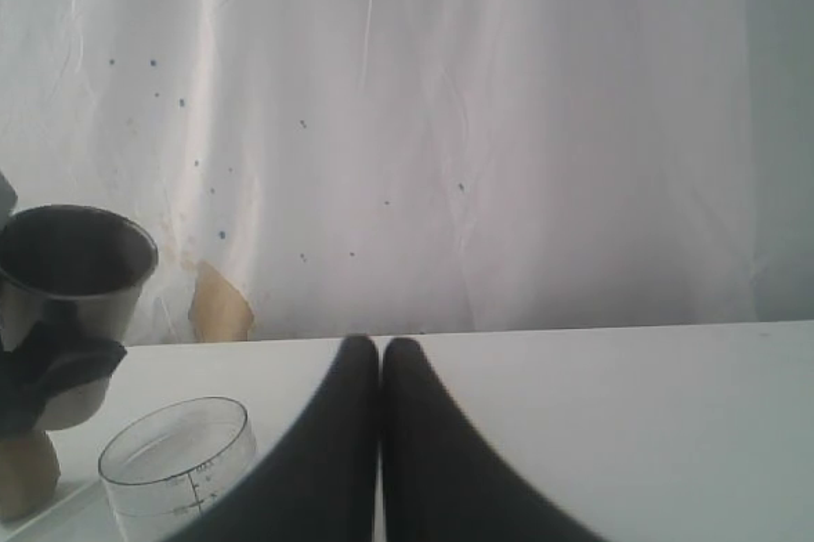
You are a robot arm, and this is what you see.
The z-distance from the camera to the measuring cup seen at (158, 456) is 48 cm.
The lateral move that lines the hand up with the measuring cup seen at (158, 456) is 15 cm to the left.
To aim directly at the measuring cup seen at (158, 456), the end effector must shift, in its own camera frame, down.
